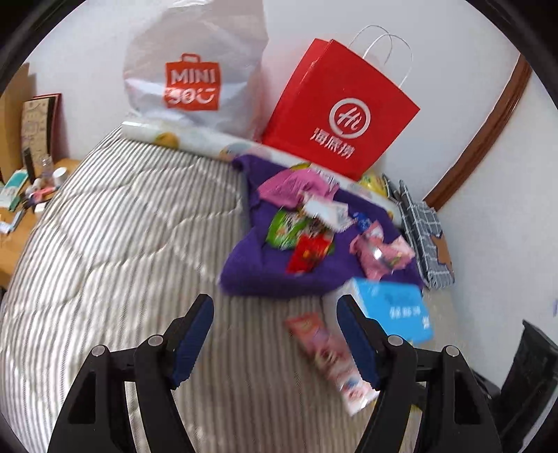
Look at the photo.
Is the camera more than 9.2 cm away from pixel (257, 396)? yes
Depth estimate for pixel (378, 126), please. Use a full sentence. From the viewpoint of this photo, pixel (378, 126) is 34.5 cm away.
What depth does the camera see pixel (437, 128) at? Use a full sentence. Seen from the camera, pixel (437, 128) lies at a depth of 45.8 cm.
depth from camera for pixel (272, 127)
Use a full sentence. Pixel (272, 127) has a depth from the camera of 38.6 cm.
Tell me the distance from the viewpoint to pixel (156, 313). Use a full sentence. Seen from the camera, pixel (156, 313) lies at a depth of 15.5 cm.
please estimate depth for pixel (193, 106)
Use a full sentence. In camera coordinates, pixel (193, 106) has a depth of 26.4 cm.
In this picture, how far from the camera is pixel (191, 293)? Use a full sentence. The image puts pixel (191, 293) at a depth of 18.3 cm.
